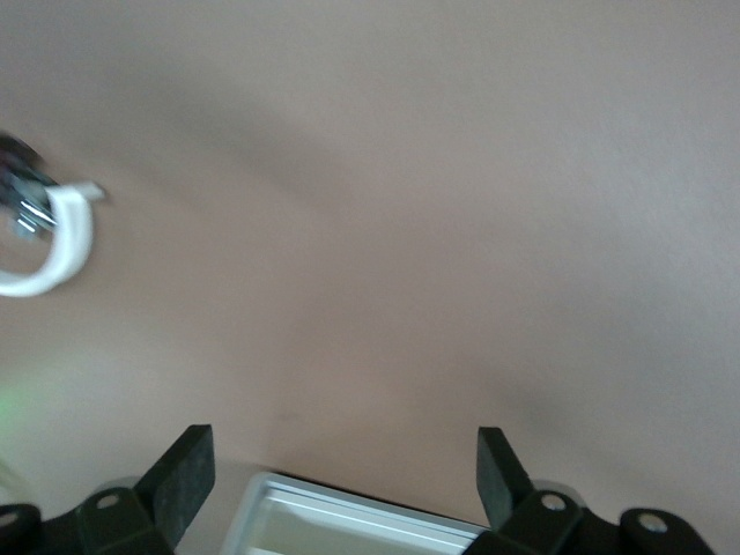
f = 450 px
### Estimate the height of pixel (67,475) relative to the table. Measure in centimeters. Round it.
Its height is 0cm.

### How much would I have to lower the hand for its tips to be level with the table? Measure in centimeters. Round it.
The drop is 22cm.

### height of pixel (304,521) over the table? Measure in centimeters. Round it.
Its height is 3cm.

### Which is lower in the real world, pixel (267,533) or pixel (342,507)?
It's pixel (342,507).

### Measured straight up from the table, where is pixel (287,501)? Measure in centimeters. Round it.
It's 3cm up.

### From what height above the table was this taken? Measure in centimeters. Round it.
It's 35cm up.

